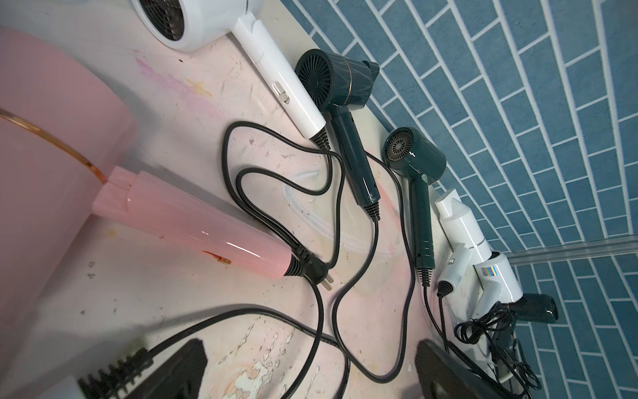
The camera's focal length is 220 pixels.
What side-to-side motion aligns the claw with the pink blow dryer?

0.112 meters left

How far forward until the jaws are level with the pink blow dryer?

0.047 meters

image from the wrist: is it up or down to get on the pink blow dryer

Up

